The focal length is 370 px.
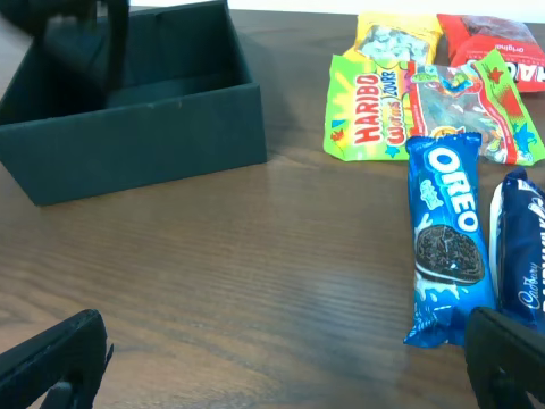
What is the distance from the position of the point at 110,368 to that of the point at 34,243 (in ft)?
0.43

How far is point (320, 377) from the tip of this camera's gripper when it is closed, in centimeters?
13.5

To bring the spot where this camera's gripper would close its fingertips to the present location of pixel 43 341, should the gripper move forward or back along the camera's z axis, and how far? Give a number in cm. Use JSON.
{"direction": "back", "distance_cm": 1.9}

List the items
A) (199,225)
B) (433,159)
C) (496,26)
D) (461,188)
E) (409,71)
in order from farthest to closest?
(496,26)
(409,71)
(199,225)
(433,159)
(461,188)

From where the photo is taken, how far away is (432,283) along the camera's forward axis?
0.654 feet

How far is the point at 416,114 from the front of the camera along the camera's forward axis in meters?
0.33

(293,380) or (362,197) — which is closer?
(293,380)

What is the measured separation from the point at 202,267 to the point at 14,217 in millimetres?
175

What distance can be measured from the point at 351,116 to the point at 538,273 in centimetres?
19.8

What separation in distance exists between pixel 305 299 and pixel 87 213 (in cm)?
19.5

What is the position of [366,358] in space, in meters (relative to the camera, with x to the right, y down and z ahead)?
(0.055, 0.091, 0.215)

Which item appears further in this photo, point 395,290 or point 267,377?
point 395,290

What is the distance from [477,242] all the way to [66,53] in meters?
0.27

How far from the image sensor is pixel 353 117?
34.3cm

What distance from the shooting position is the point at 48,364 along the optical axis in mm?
76

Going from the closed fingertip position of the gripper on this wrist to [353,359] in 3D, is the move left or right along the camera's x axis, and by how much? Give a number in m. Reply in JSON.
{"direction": "right", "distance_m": 0.046}

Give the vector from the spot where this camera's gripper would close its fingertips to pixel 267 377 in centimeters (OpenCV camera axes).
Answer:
(-0.4, 6.5, 11.7)

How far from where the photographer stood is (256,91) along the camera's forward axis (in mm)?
276

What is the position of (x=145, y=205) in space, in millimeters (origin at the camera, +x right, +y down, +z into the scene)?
(-106, 0, 310)

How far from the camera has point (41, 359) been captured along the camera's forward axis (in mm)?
74

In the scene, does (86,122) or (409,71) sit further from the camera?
(409,71)

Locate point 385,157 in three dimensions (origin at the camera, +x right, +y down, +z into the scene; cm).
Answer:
(9.9, -4.1, 32.1)

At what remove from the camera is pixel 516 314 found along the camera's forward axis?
209 millimetres

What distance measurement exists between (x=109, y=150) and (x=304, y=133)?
0.581 feet

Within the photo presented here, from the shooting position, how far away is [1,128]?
0.26m

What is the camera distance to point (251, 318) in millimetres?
236

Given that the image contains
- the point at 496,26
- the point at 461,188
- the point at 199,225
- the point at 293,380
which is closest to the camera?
the point at 293,380
